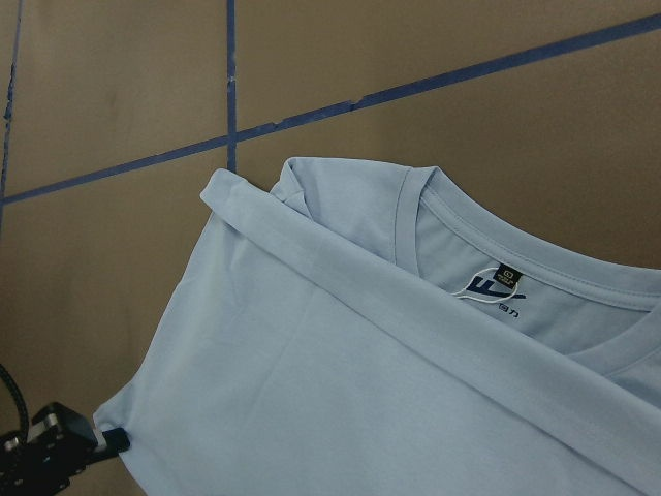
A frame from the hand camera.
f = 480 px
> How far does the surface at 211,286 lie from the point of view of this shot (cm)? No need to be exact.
44 centimeters.
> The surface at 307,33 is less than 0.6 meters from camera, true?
Yes.
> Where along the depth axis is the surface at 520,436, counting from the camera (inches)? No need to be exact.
12 inches.
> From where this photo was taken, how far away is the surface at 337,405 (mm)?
361 millimeters.
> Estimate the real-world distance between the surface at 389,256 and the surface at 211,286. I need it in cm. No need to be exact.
17 centimeters.
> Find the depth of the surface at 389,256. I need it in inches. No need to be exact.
14 inches.
